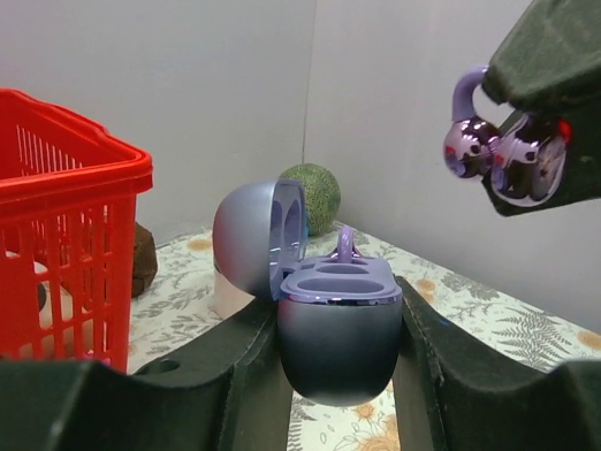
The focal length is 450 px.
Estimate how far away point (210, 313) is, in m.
0.568
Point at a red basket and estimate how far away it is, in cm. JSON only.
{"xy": [66, 185], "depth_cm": 29.4}
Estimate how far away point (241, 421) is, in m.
0.073
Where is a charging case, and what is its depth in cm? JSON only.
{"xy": [340, 299], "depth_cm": 9.0}
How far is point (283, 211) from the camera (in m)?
0.102
